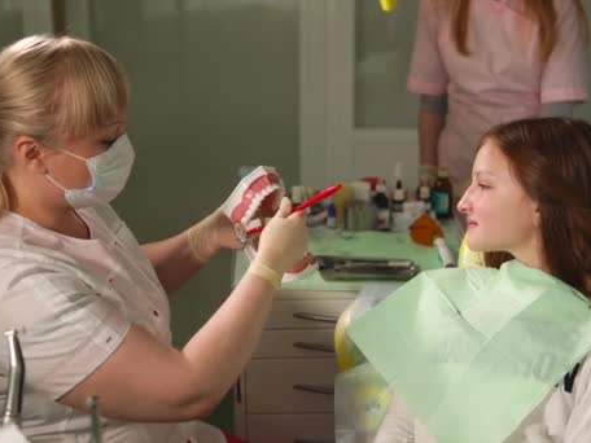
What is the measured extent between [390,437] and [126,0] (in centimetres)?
187

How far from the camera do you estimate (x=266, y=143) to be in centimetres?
295

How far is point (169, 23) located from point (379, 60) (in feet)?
2.24

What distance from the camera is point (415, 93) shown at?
2.71 meters

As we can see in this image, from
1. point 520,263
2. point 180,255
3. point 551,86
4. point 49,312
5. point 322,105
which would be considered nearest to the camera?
point 49,312

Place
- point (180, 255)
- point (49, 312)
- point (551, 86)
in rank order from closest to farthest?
point (49, 312), point (180, 255), point (551, 86)

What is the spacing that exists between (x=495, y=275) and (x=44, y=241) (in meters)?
0.77

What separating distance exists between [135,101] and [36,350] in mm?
1805

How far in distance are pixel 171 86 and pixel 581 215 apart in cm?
180

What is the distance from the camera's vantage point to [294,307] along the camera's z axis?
1.92m

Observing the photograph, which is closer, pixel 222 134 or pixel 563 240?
pixel 563 240

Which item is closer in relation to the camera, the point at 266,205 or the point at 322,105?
the point at 266,205

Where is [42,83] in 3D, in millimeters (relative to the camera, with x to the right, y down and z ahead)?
(-360, -196, 1262)

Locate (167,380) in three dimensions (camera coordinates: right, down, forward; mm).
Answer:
(-176, 219, 1221)

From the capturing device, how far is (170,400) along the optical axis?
1230mm

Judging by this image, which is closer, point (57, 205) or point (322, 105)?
point (57, 205)

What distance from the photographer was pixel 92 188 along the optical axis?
1354 millimetres

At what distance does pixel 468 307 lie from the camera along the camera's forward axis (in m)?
1.53

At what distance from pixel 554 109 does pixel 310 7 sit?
91 centimetres

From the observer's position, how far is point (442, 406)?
1.39 meters

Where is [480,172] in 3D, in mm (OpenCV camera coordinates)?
(305, -80, 1460)

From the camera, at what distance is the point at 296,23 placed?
2828 millimetres

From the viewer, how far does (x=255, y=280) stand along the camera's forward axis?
4.42 ft
